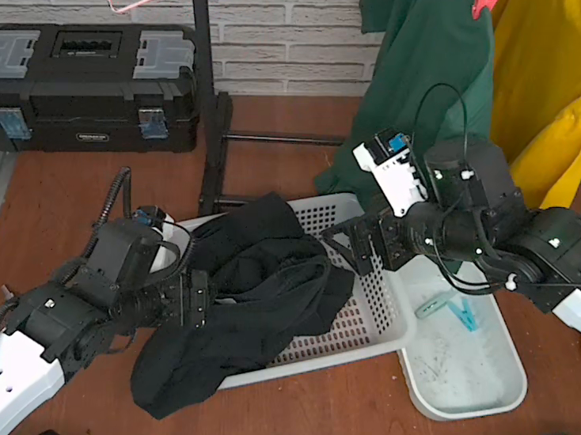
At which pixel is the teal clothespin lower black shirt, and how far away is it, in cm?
(461, 308), 93.3 cm
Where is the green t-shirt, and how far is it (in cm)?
(425, 37), 72.9 cm
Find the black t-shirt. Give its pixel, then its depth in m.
(257, 266), 0.885 m
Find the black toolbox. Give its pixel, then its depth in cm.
(89, 88), 100.7 cm
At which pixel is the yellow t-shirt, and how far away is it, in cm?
(550, 75), 70.8 cm
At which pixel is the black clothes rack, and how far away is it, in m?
(218, 137), 1.115 m
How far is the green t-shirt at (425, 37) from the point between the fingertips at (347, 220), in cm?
25.3
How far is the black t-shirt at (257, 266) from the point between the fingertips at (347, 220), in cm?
21.7
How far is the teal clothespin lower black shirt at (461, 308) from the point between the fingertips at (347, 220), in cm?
34.8
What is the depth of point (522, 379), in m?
0.804
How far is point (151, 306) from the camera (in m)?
0.659
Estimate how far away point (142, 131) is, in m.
1.049
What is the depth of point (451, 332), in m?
0.912
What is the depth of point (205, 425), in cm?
82.5
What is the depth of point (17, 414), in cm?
49.0
